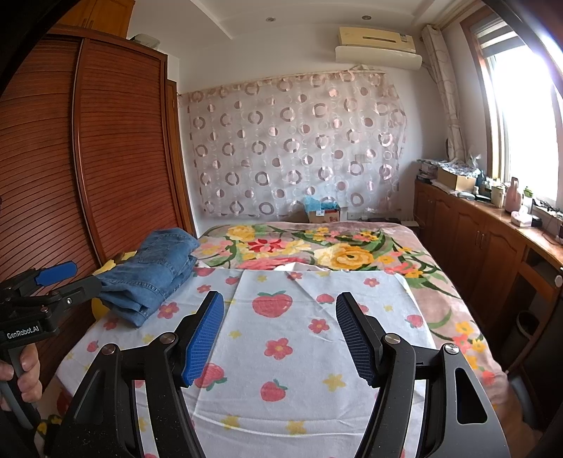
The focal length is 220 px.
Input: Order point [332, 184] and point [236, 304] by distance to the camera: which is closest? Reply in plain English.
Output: Point [236, 304], it seems.
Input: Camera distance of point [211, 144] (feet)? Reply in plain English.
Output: The camera is 6.5 feet from point [211, 144].
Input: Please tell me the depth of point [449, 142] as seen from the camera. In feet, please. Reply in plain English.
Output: Its depth is about 4.8 feet.
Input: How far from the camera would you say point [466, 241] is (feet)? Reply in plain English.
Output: Roughly 3.9 feet.
